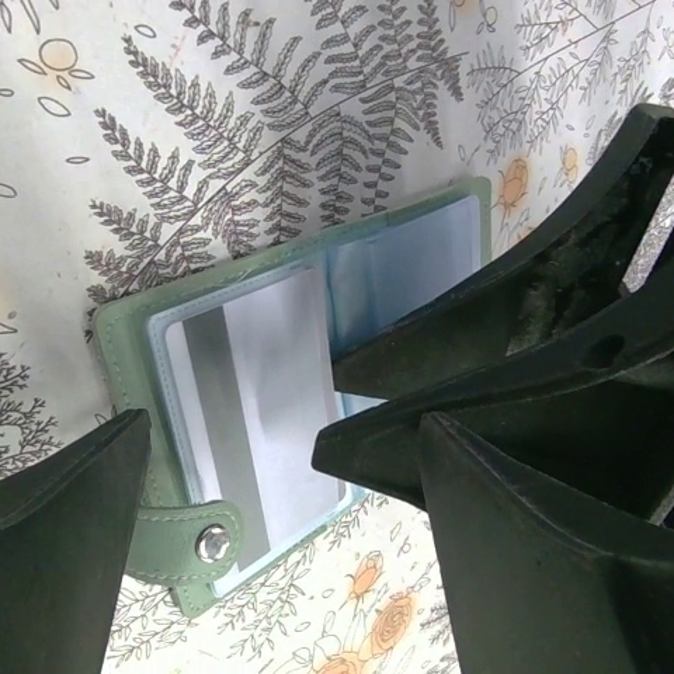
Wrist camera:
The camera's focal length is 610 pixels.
**Question:** What is the forward (approach-axis) distance from the jaw tips to the card holder at pixel [218, 343]? Answer in millimeters. No need to be exact.
**Answer:** ~23 mm

**Question:** Is the gripper currently to the right of the card holder at pixel [218, 343], so that it must move left? Yes or no?
**Answer:** Yes

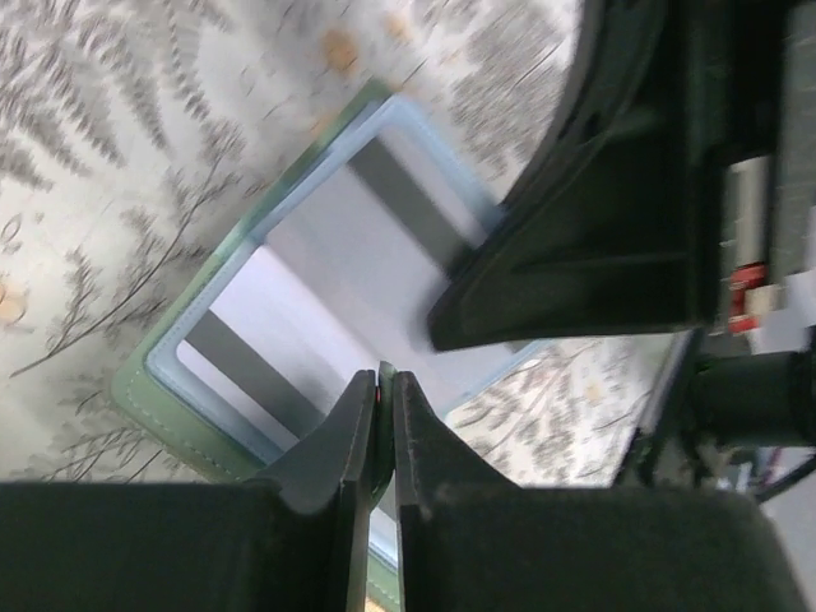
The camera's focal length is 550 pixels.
**Question:** Is the gripper currently to the right of the green cover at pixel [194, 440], so that it must move left? Yes or no?
**Answer:** Yes

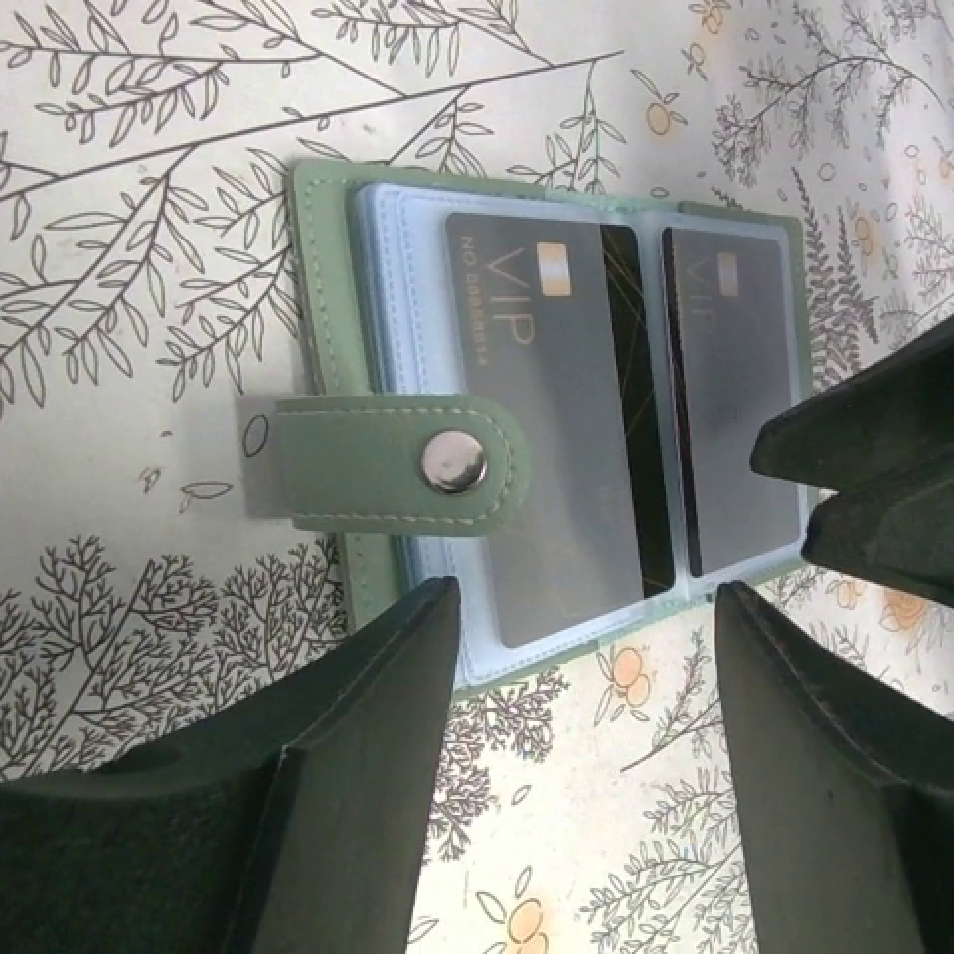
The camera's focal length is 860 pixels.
**Question:** Is the gripper currently to the right of the dark VIP card at pixel [728, 287], so that it must move left? Yes or no?
**Answer:** No

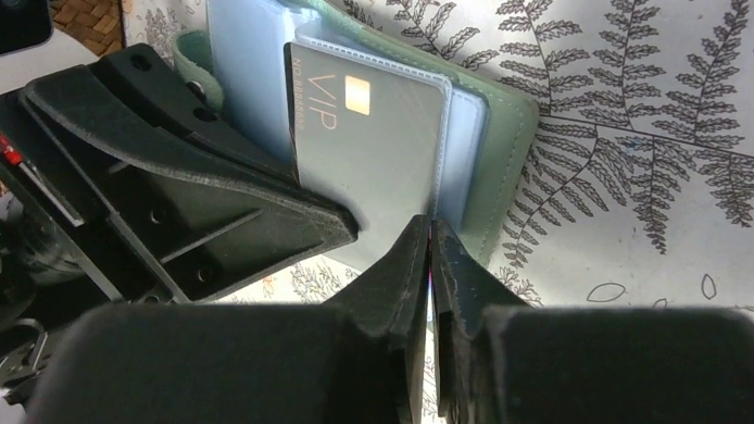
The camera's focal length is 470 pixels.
**Question:** Is the gripper currently to the right of the wallet at pixel [510, 129], so that it must move left? Yes or no?
**Answer:** No

